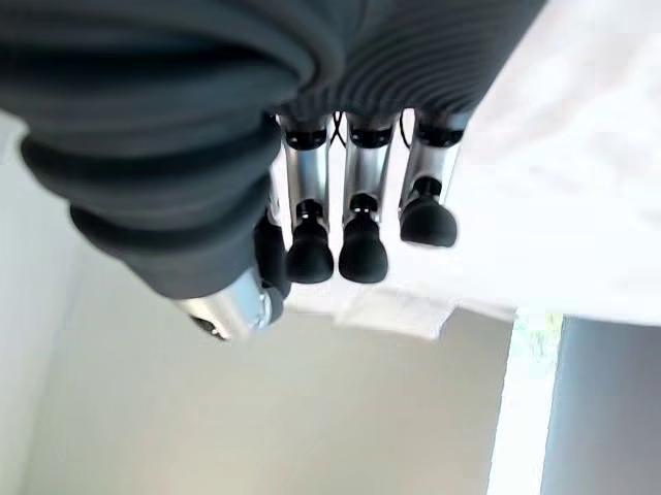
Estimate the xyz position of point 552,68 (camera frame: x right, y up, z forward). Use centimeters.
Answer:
(14.1, 11.6, 19.4)

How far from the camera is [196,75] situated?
47 mm

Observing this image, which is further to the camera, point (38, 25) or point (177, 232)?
point (177, 232)

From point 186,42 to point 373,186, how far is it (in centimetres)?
10.6

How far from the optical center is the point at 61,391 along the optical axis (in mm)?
1172

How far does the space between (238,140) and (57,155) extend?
0.098 feet

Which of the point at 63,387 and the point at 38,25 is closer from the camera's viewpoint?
the point at 38,25

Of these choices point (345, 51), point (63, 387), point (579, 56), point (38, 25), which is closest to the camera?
point (38, 25)

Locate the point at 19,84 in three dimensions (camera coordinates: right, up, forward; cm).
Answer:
(-3.9, 2.4, 4.3)

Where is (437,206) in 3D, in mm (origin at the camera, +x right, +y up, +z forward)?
(47, 22, 126)

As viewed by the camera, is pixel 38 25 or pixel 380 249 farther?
pixel 380 249

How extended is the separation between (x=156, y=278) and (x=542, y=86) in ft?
0.820

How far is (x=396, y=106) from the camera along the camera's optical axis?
97 mm

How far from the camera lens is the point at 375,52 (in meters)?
0.071

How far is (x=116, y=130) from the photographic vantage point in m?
0.049

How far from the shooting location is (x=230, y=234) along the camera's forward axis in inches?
2.83

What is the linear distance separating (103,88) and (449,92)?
84 mm

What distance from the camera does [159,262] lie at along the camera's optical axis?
0.231ft

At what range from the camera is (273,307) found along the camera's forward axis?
124 millimetres

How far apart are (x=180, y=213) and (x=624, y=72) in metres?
0.255

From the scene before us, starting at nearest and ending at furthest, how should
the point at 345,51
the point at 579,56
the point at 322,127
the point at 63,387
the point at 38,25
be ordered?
the point at 38,25 → the point at 345,51 → the point at 322,127 → the point at 579,56 → the point at 63,387

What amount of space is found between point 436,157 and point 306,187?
0.053 m

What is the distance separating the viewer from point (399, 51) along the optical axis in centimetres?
7.1
